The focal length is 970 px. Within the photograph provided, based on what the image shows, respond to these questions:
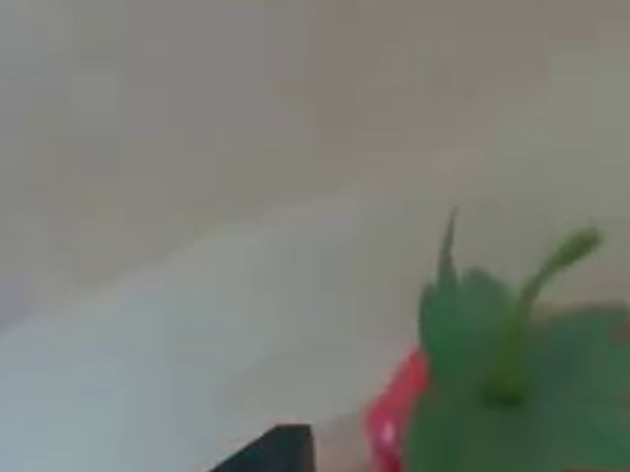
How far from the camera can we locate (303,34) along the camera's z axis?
0.128 metres

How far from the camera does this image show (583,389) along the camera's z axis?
11.6cm

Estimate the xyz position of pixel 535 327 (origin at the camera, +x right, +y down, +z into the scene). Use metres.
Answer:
(0.028, 0.012, 0.121)

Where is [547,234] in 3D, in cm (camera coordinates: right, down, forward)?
(3.0, 0.0, 12.3)

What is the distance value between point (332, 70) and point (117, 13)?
0.101ft

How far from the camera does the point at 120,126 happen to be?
14.0 centimetres

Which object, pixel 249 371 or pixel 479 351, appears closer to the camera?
pixel 479 351

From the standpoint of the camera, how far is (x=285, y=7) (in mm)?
129

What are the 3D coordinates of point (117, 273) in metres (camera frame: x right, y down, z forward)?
(-0.028, 0.006, 0.144)

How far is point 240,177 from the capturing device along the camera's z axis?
135 millimetres

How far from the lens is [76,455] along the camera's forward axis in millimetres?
154

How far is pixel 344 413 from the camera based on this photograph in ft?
0.452

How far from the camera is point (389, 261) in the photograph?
131 mm

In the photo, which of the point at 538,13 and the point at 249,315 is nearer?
the point at 538,13

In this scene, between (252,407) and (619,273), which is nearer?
(619,273)

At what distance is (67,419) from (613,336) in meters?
0.084

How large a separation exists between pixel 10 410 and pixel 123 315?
0.026 meters

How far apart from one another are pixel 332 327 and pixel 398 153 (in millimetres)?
26

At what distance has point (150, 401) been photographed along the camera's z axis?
14.8cm

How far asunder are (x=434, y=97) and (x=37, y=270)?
6.5cm
